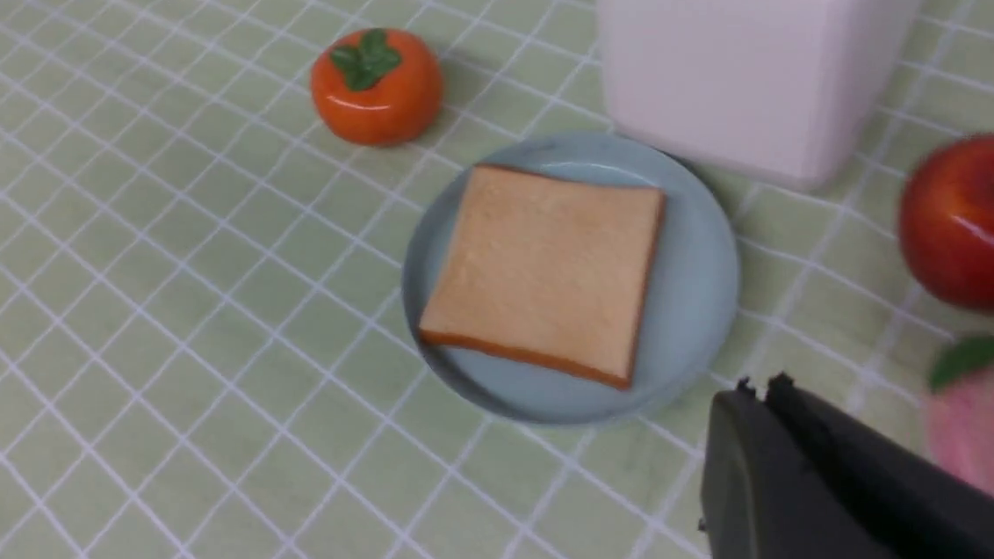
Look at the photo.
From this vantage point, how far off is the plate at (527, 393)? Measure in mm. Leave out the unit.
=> 436
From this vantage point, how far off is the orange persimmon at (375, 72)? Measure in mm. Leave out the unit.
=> 526
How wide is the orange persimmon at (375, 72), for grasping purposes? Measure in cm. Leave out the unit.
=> 8.7
